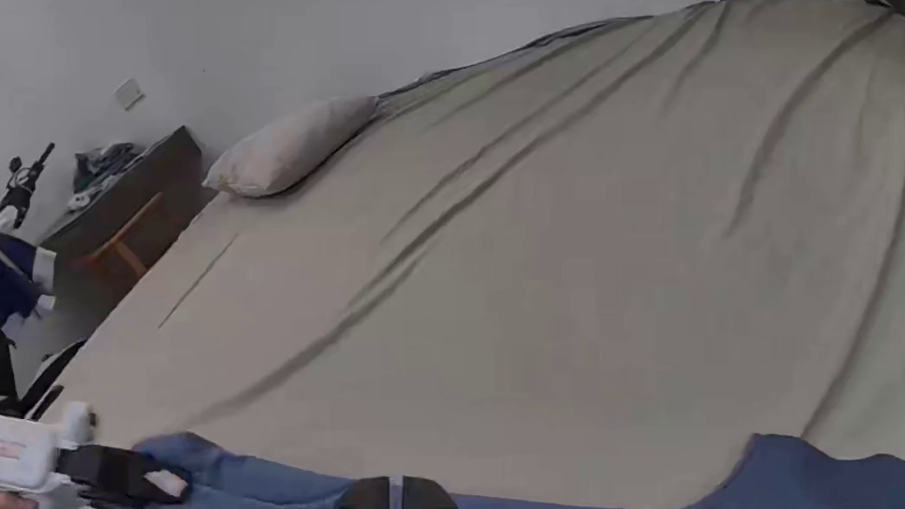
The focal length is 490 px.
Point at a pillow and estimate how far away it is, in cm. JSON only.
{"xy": [282, 153], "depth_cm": 114.8}
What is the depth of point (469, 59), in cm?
131.7
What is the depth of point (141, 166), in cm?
167.1
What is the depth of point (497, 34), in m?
1.237
